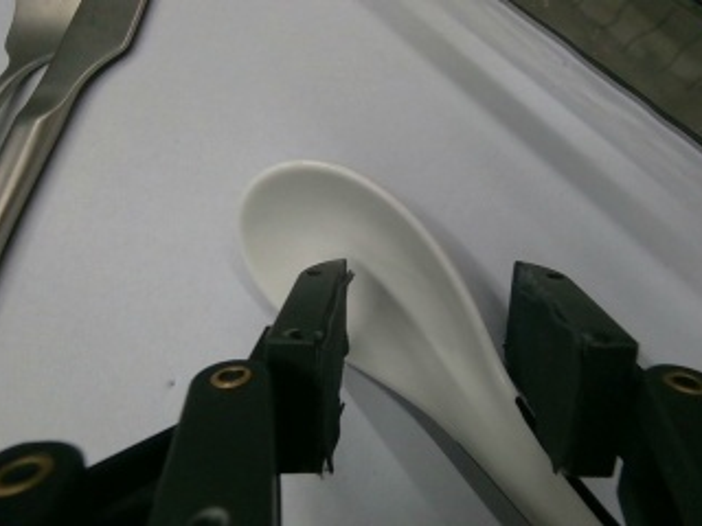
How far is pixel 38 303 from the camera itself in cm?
12.7

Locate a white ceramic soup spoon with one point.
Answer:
(378, 264)

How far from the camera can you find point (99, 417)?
0.11 meters

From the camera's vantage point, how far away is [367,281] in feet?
0.32

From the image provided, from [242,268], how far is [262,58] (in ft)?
0.23

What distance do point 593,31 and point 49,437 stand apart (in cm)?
16.6

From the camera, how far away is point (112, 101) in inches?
5.74

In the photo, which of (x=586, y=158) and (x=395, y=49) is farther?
(x=395, y=49)

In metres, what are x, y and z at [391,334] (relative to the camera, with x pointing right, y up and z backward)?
(0.008, -0.014, -0.091)

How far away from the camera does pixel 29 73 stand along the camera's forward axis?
0.15 meters

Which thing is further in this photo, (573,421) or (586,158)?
(586,158)

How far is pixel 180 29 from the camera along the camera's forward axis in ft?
0.50

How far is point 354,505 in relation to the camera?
99mm

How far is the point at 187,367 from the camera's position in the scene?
4.53 inches

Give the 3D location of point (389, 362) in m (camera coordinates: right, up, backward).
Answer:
(0.007, -0.019, -0.090)

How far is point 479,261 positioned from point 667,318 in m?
0.04

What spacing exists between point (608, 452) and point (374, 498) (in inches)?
2.00

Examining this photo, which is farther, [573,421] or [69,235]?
[69,235]
